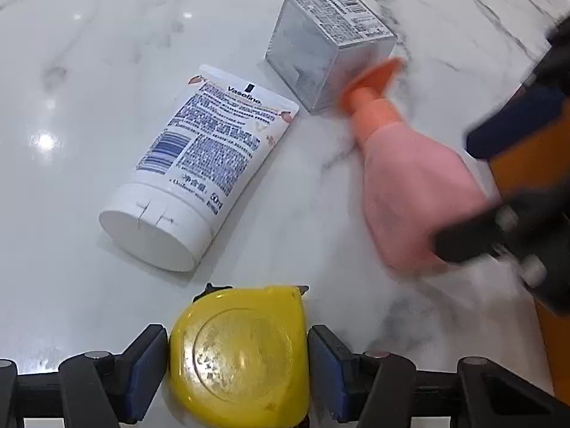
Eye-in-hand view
Prompt: If you crop this photo a little at a time from the bottom edge, which of the rounded yellow tape measure or the soft white lotion tube gets cut off first?
Response: the rounded yellow tape measure

Prompt: Suppose the soft white lotion tube moved straight down the image without any sideways drift. Would it end up in the right half of the frame?
Response: no

